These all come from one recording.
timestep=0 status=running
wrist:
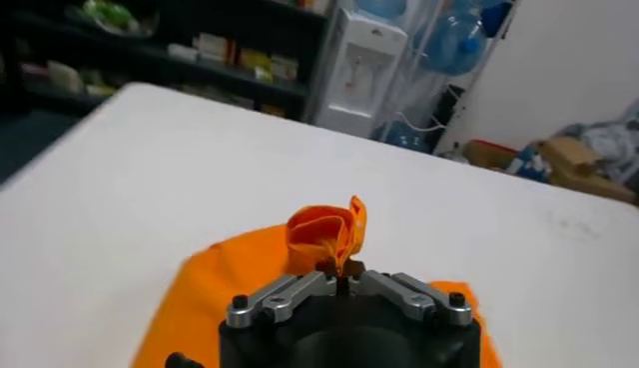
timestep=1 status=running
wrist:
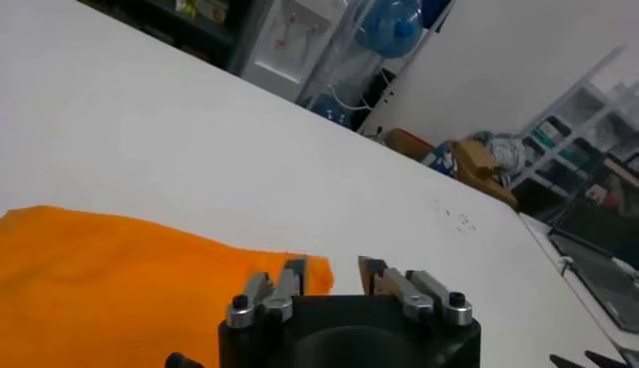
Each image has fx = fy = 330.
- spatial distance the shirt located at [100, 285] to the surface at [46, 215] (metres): 0.07
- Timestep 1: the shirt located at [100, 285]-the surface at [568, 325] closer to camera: shirt located at [100, 285]
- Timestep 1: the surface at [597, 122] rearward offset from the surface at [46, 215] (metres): 1.98
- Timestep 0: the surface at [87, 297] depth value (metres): 0.28
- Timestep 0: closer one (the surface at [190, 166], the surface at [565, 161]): surface at [190, 166]
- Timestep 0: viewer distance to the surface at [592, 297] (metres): 0.48
